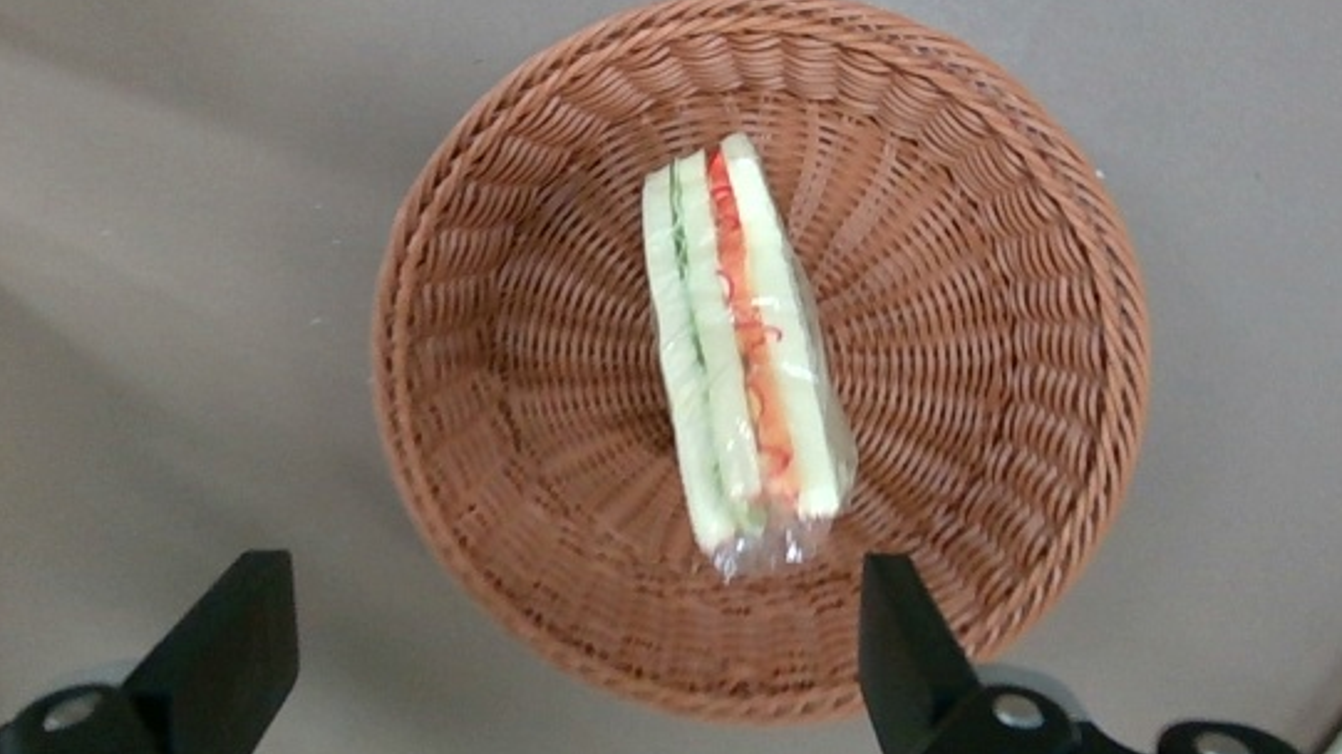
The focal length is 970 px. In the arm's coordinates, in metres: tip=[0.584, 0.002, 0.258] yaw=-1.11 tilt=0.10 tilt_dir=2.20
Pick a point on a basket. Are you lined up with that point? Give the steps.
Basket: pixel (981, 239)
Spot straight below the gripper: (669, 317)
Gap right in the picture: about 0.121 m
Gap up in the picture: about 0.017 m
Picture right, in the arm's axes = (cos(yaw), sin(yaw)) = (cos(-1.11), sin(-1.11)) = (0.445, -0.896)
Picture up, in the arm's axes = (-sin(yaw), cos(yaw)) = (0.896, 0.445)
Move = gap right * picture right + gap up * picture up = 0.121 * (0.445, -0.896) + 0.017 * (0.896, 0.445) = (0.069, -0.101) m
Goal = tip + move = (0.584, 0.002) + (0.069, -0.101) = (0.653, -0.099) m
Distance to move = sqrt(0.069^2 + (-0.101)^2) = 0.122 m
Lined up (within 0.02 m)? 0.122 >= 0.02, so no
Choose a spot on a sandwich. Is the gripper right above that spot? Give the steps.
Sandwich: pixel (742, 365)
Spot straight below the gripper: (669, 317)
Gap right in the picture: about 0.026 m
Gap up in the picture: about -0.011 m
Picture right, in the arm's axes = (cos(yaw), sin(yaw)) = (cos(-1.11), sin(-1.11)) = (0.445, -0.896)
Picture up, in the arm's axes = (-sin(yaw), cos(yaw)) = (0.896, 0.445)
Move = gap right * picture right + gap up * picture up = 0.026 * (0.445, -0.896) + (-0.011) * (0.896, 0.445) = (0.002, -0.028) m
Goal = tip + move = (0.584, 0.002) + (0.002, -0.028) = (0.586, -0.026) m
Distance to move = sqrt(0.002^2 + (-0.028)^2) = 0.028 m
Lined up (within 0.02 m)? 0.028 >= 0.02, so no
